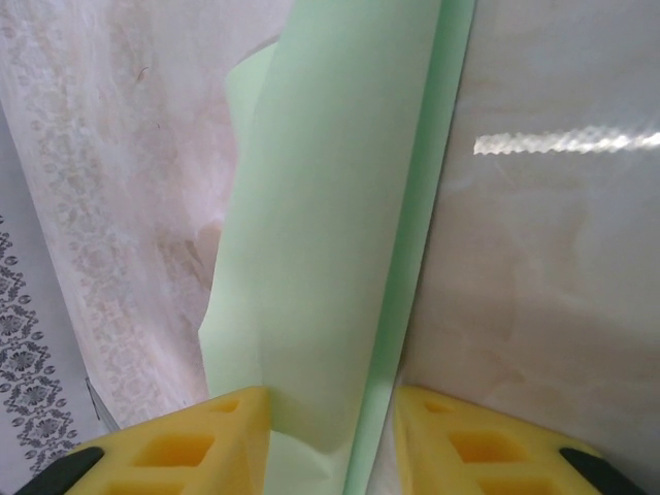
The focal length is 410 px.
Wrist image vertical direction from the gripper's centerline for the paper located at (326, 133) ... up
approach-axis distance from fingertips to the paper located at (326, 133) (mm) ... 10
